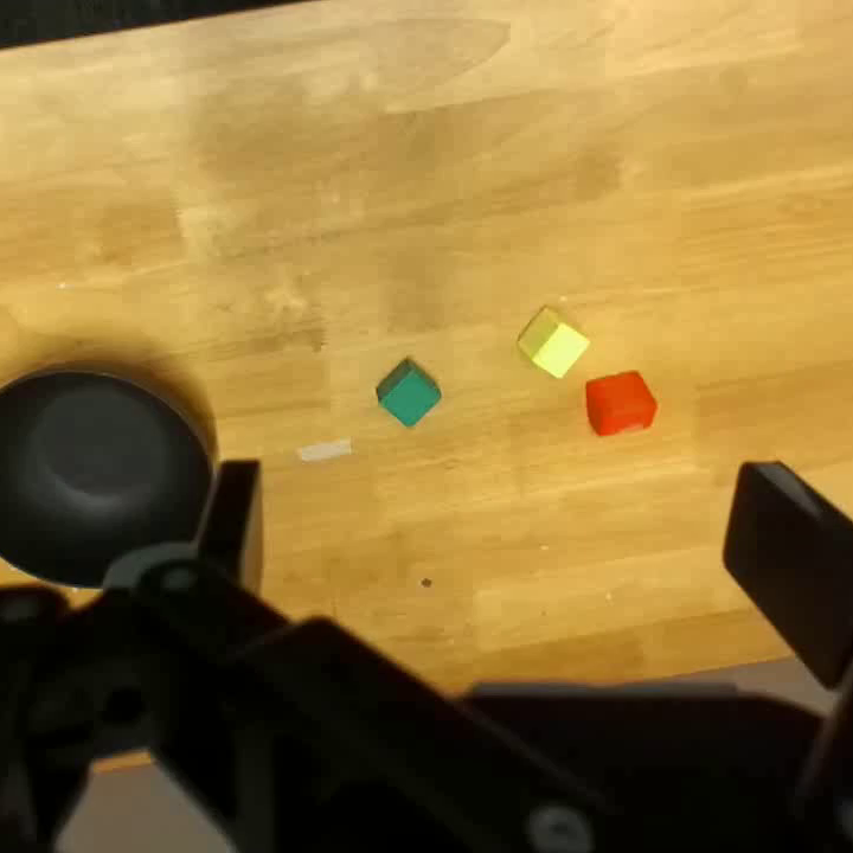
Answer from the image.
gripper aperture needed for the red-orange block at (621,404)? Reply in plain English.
The red-orange block at (621,404) measures 4.7 cm across.
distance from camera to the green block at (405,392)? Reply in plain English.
Looking through the camera, the green block at (405,392) is about 62.4 cm away.
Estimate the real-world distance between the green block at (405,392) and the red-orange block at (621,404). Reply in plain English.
In the real scene, the green block at (405,392) and the red-orange block at (621,404) are separated by 16.1 cm, point to point.
